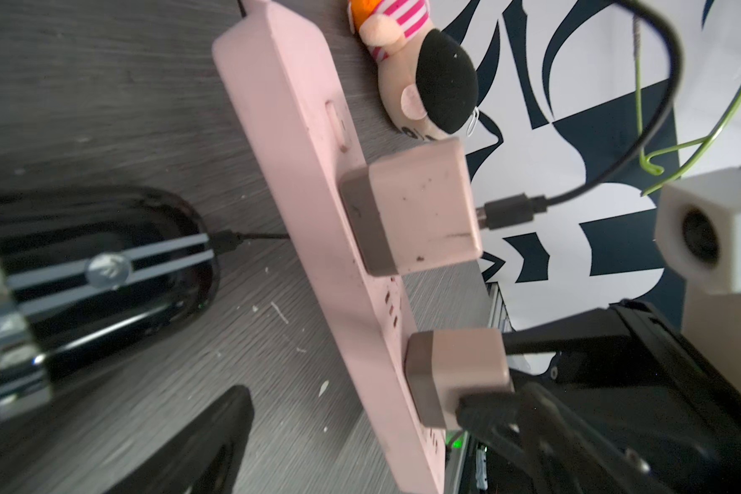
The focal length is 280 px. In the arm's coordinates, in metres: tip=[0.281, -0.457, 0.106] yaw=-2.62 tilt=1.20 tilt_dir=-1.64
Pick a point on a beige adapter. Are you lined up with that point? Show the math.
Beige adapter: at (407, 198)
Where the gripper would land if it went straight down: (239, 393)
Gap right in the image ≈ -0.018 m, after correcting for the viewing angle (in raw pixels, the point is right of the landing spot)
Gap up in the image ≈ 0.057 m
Image right, in the arm's axes = (cos(yaw), sin(yaw)) = (cos(-2.62), sin(-2.62)) = (-0.867, -0.498)
Image up, in the arm's axes = (-sin(yaw), cos(yaw)) = (0.498, -0.867)
Move = gap right · image right + gap up · image up = -0.018 · (-0.867, -0.498) + 0.057 · (0.498, -0.867) = (0.044, -0.040) m
New position = tip + move = (0.281, -0.457) + (0.044, -0.040) = (0.325, -0.497) m
Distance to move = √(0.044² + (-0.040)²) = 0.059 m
Lined up (within 0.02 m)? 0.059 ≥ 0.02, so no
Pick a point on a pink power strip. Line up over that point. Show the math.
Pink power strip: at (273, 58)
Where the gripper would land if it went straight down: (239, 393)
Gap right in the image ≈ -0.062 m, after correcting for the viewing angle (in raw pixels, the point is right of the landing spot)
Gap up in the image ≈ 0.085 m
Image right, in the arm's axes = (cos(yaw), sin(yaw)) = (cos(-2.62), sin(-2.62)) = (-0.867, -0.498)
Image up, in the arm's axes = (-sin(yaw), cos(yaw)) = (0.498, -0.867)
Move = gap right · image right + gap up · image up = -0.062 · (-0.867, -0.498) + 0.085 · (0.498, -0.867) = (0.096, -0.043) m
New position = tip + move = (0.281, -0.457) + (0.096, -0.043) = (0.377, -0.500) m
Distance to move = √(0.096² + (-0.043)²) = 0.105 m
Already lined up (within 0.02 m)? 0.105 ≥ 0.02, so no
